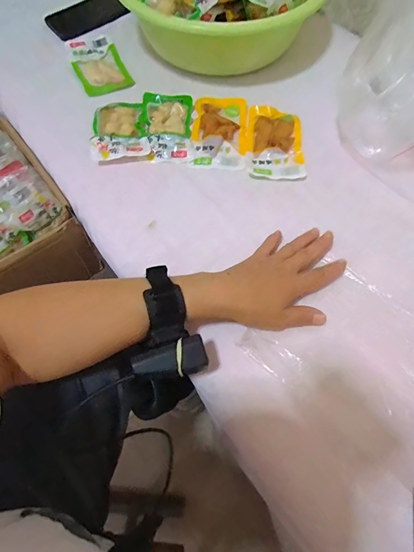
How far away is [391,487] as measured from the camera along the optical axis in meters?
0.31

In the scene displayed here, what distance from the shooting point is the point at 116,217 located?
0.45 metres

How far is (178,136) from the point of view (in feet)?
1.62

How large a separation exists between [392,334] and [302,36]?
61.5cm

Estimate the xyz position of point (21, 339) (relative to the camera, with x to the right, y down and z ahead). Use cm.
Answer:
(-14.9, 5.1, 27.4)

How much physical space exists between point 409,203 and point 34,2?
2.787ft

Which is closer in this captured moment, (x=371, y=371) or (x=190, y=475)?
(x=371, y=371)

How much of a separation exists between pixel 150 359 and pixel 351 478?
21.3cm

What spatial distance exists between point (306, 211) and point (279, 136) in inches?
5.31

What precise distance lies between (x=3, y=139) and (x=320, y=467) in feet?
2.20

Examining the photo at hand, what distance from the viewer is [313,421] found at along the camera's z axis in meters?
0.33

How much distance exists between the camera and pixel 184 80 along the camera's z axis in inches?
23.06

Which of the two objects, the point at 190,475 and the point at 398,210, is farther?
the point at 190,475

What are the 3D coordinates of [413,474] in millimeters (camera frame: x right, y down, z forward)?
(188, 181, 311)

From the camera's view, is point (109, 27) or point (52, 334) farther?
point (109, 27)

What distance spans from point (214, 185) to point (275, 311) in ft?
0.67

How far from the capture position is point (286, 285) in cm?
36.3

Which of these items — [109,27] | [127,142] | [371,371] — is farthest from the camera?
[109,27]

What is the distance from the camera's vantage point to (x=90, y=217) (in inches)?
18.59

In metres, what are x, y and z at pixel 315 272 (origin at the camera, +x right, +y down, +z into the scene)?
(0.121, -0.004, 0.380)

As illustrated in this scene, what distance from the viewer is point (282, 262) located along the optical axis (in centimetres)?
38.1

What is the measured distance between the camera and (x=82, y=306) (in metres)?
0.29

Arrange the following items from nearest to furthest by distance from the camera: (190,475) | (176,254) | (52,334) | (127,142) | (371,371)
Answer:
(52,334) < (371,371) < (176,254) < (127,142) < (190,475)
